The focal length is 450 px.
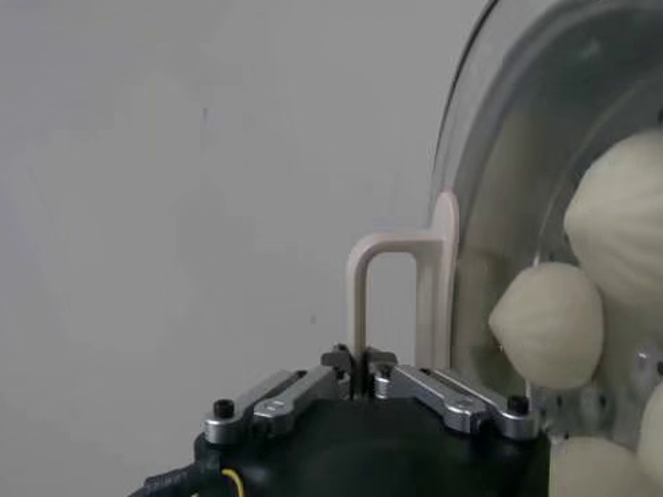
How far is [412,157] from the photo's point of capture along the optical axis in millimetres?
489

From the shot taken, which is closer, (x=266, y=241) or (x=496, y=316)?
(x=496, y=316)

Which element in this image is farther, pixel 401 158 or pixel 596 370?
pixel 401 158

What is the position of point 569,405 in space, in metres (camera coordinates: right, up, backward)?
(0.151, -0.100, -0.277)

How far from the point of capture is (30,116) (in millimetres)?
502

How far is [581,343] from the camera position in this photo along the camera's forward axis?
0.24 m

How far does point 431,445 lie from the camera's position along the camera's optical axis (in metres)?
0.14

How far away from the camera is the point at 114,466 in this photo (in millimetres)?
540

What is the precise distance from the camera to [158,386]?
0.53 meters

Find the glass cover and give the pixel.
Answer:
[505,147]

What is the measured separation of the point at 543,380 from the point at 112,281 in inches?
18.10

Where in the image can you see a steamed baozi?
[548,322]

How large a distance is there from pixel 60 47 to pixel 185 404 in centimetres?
43.0

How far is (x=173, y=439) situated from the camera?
20.98 inches

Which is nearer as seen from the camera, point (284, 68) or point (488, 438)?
point (488, 438)

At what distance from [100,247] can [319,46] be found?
0.34m

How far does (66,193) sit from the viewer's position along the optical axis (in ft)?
1.67

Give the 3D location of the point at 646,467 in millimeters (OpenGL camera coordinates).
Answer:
(103, -72, -142)

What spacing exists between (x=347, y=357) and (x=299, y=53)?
37.0cm
